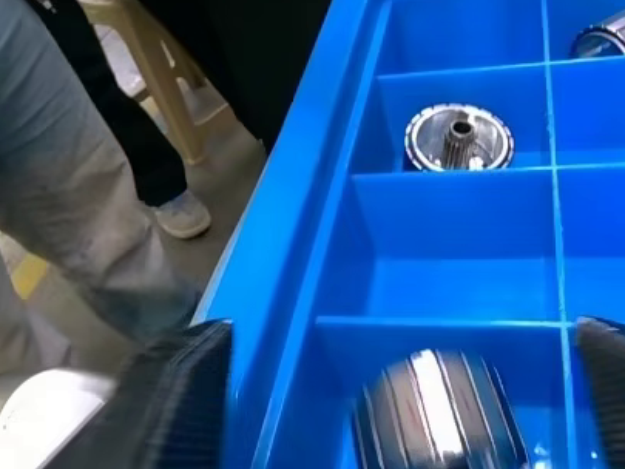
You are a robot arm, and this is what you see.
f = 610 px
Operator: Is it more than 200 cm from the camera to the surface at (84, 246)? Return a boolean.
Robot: false
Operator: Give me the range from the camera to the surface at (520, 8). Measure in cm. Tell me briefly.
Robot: Somewhere near 22.0 cm.
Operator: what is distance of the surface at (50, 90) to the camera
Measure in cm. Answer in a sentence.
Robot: The surface at (50, 90) sits about 73.2 cm away.
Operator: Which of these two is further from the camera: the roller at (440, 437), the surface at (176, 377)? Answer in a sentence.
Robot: That's the roller at (440, 437).
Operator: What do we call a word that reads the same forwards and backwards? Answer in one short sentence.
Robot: It is called a palindrome.
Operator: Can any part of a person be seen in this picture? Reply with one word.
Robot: Yes
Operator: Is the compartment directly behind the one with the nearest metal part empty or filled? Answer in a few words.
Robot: It's empty.
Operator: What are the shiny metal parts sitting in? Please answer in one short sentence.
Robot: They are sitting in a blue bin divided into compartments.
